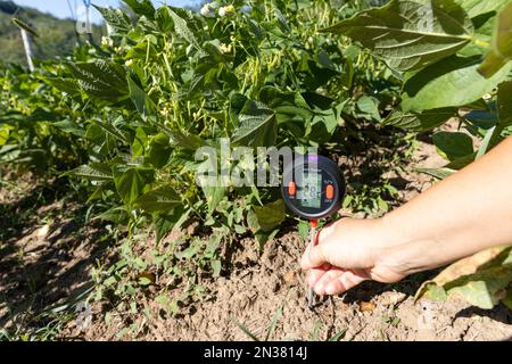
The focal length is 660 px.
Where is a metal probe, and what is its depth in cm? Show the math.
Location: (311, 248)
Endpoints: (311, 308), (313, 220)
Size in pixels = sqrt((313 - 311)^2 + (308 - 220)^2) = 88 px
Real size: about 9.7 cm
Distance = focal length * real size / size in pixels = 660 * 9.7 / 88 = 72.7 cm
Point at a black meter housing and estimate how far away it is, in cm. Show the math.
Location: (313, 187)
Endpoints: (294, 160), (331, 214)
Size in pixels = sqrt((331 - 294)^2 + (214 - 160)^2) = 65 px
Real size: about 6.6 cm
Distance = focal length * real size / size in pixels = 660 * 6.6 / 65 = 67.0 cm
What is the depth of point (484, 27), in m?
0.513
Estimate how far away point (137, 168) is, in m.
0.716
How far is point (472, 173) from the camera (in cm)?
50.4
